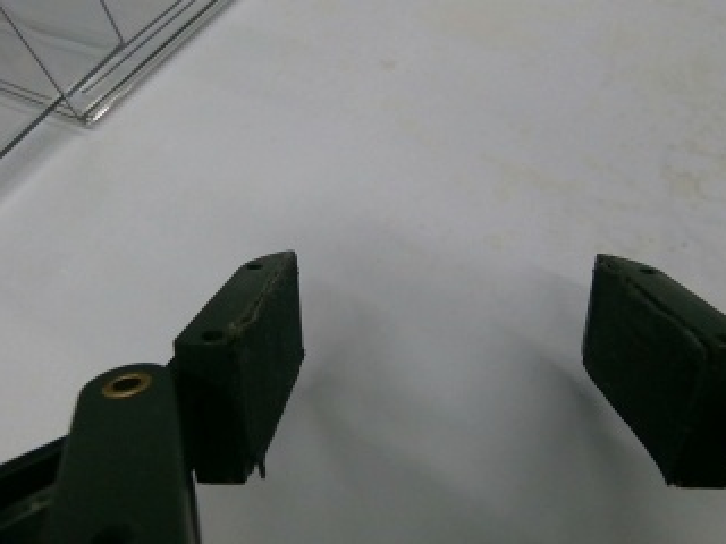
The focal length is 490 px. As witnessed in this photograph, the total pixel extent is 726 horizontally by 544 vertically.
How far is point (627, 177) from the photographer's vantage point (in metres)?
0.143

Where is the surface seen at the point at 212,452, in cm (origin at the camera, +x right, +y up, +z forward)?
(-2.1, -2.6, 7.2)

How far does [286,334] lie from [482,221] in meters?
0.073

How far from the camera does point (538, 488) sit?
10.1 centimetres

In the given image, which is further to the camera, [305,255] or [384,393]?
[305,255]

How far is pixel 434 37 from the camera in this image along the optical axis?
0.182m

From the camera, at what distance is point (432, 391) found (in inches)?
4.46

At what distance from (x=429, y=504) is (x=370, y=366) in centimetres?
3.3

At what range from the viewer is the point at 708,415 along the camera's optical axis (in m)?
0.064

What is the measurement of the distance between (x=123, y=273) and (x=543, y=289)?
111 mm

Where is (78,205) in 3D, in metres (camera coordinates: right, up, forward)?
(-0.082, 0.019, 0.149)

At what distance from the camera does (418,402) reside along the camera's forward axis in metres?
0.112

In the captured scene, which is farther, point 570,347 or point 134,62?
point 134,62

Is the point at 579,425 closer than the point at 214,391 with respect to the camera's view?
No

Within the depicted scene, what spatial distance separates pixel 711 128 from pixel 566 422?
11.5 cm

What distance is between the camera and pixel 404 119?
0.160 m

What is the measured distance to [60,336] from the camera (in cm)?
12.7

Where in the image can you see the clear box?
[37, 57]
